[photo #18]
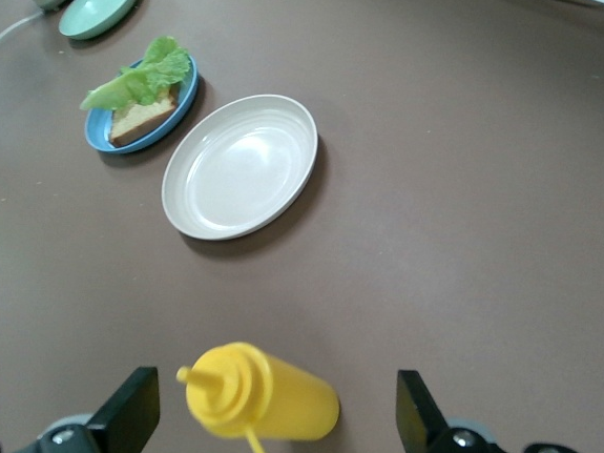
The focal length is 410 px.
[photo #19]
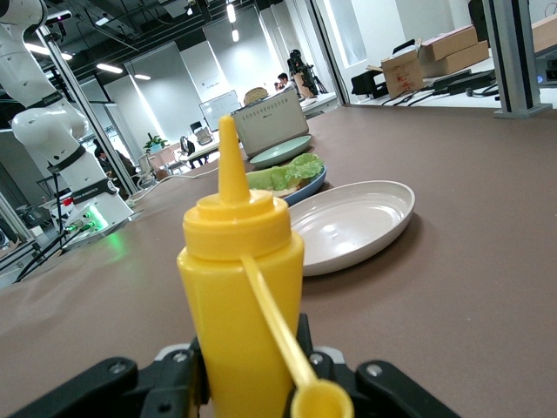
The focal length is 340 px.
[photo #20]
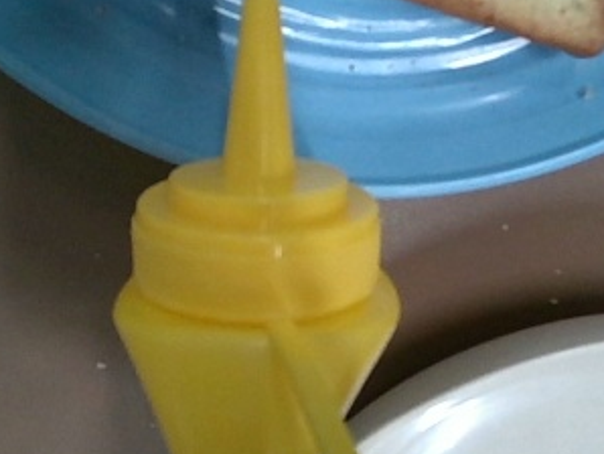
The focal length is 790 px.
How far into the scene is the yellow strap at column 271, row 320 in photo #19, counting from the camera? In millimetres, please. 90 mm
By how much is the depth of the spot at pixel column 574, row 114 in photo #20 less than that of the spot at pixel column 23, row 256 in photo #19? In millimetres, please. 1566 mm
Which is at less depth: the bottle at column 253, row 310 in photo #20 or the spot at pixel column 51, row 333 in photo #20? The bottle at column 253, row 310 in photo #20
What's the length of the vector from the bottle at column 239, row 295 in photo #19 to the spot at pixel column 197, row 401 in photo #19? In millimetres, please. 46 mm
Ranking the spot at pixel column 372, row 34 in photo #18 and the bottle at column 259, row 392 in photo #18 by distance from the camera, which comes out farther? The spot at pixel column 372, row 34 in photo #18
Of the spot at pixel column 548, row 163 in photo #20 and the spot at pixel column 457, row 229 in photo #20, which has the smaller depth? The spot at pixel column 548, row 163 in photo #20
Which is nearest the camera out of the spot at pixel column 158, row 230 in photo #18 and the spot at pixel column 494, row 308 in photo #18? The spot at pixel column 494, row 308 in photo #18
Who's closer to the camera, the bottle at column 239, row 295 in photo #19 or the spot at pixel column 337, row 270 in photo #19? The bottle at column 239, row 295 in photo #19
